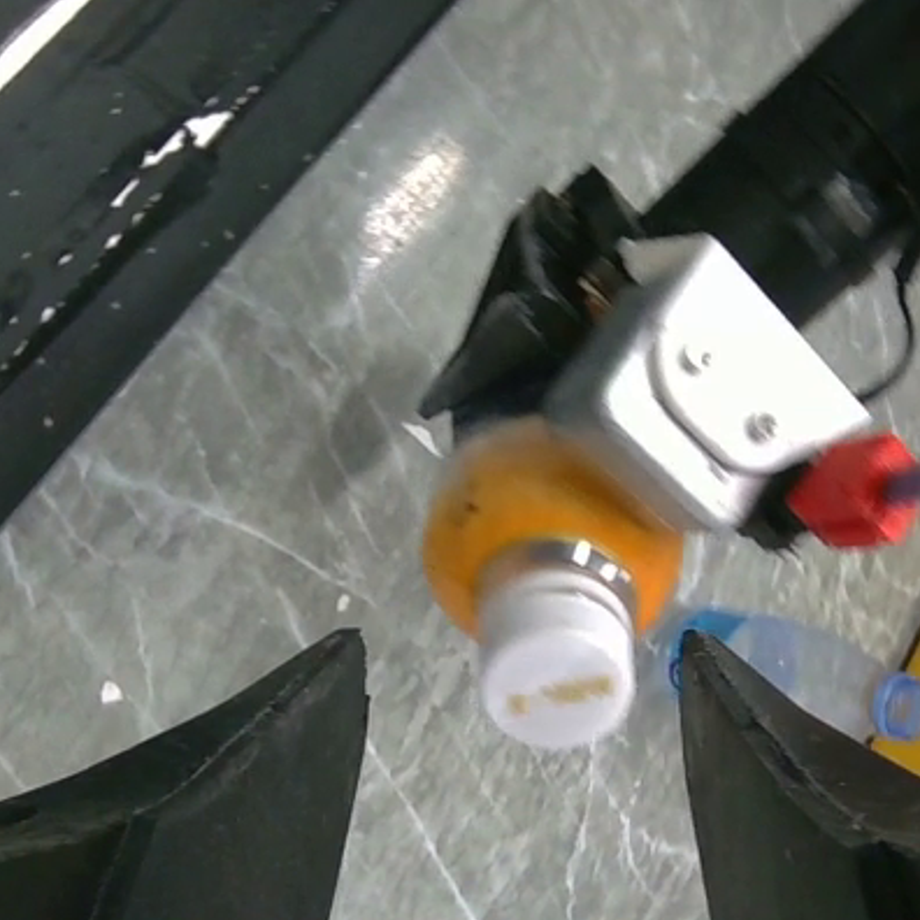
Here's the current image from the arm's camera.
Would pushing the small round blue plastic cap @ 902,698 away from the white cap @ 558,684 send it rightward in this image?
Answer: Yes.
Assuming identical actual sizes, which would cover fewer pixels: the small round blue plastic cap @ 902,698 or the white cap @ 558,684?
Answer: The small round blue plastic cap.
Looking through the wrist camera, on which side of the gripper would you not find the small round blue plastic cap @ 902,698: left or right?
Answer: Left.
